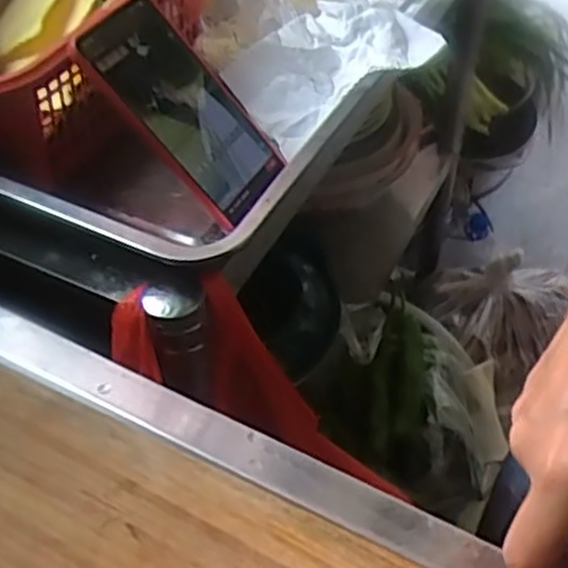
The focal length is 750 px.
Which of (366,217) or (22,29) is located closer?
(22,29)

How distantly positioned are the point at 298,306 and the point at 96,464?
0.362m

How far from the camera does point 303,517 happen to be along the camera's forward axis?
0.364 metres

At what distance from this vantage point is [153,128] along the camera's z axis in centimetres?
48.1

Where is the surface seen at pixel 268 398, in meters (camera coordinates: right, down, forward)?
(-0.011, 0.084, 0.552)

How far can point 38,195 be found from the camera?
0.471 metres

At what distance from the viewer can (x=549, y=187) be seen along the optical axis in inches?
61.97

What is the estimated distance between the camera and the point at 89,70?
18.40 inches

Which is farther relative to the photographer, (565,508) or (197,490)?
(197,490)

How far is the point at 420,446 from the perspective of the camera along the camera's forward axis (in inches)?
30.82

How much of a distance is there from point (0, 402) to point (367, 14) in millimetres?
386

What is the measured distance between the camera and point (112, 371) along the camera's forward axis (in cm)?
45.2

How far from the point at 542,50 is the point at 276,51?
0.919 metres

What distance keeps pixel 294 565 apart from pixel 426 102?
0.797m

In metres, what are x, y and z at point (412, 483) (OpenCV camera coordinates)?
(0.136, 0.210, 0.783)

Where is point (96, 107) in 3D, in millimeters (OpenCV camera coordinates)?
(-131, -124, 538)

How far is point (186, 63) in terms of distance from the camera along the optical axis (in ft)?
1.667

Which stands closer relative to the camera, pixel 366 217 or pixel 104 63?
pixel 104 63

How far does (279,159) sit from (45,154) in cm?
15.8

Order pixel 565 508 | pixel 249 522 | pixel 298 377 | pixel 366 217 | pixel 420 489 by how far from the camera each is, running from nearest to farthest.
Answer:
pixel 565 508 < pixel 249 522 < pixel 298 377 < pixel 420 489 < pixel 366 217

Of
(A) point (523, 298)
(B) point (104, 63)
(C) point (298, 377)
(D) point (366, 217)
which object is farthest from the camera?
(A) point (523, 298)

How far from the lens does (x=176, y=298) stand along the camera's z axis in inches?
18.48

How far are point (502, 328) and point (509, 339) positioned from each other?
19 mm
